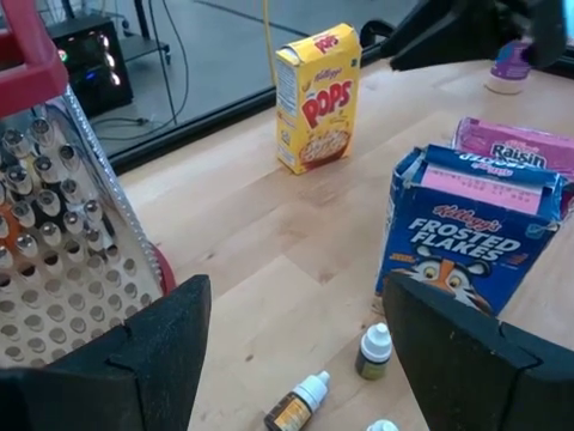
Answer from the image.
Plotting raw top-origin pixel (x, y) centers on a standard y-up chart, which point sits nearer the chart's bottom, the grater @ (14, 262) or the small bottle @ (373, 353)?
=> the grater
Suppose the grater moved straight down the image without any sideways drift. Would it end up in the right half of the frame?
=> no
Sliding the grater straight sideways out of the frame, which way is the shorter trip, left or right?
=> left
If a tool sits on the right side of the small bottle @ (373, 353) in the camera's view and pushes it sideways, will the small bottle @ (373, 353) move away from the gripper?
=> no
